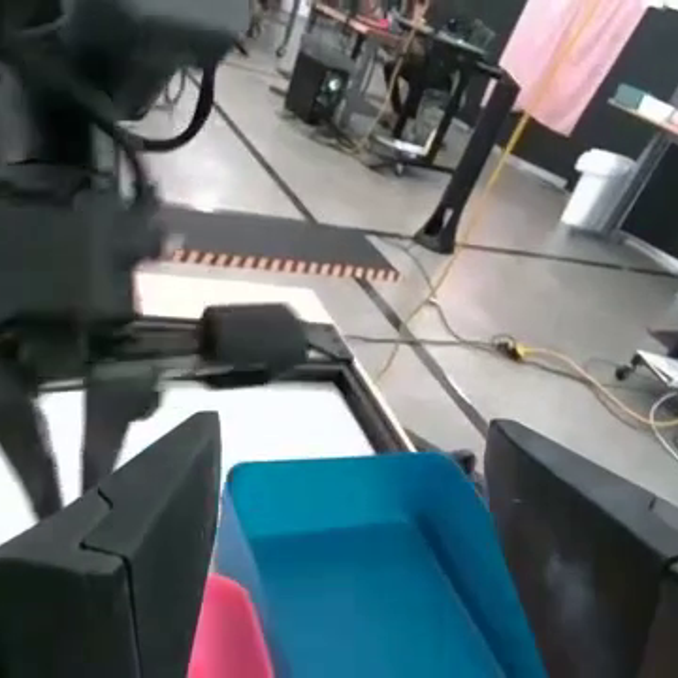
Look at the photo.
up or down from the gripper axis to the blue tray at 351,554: down
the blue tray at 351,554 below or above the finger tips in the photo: below
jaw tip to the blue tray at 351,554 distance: 0.358 m
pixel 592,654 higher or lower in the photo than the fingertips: lower
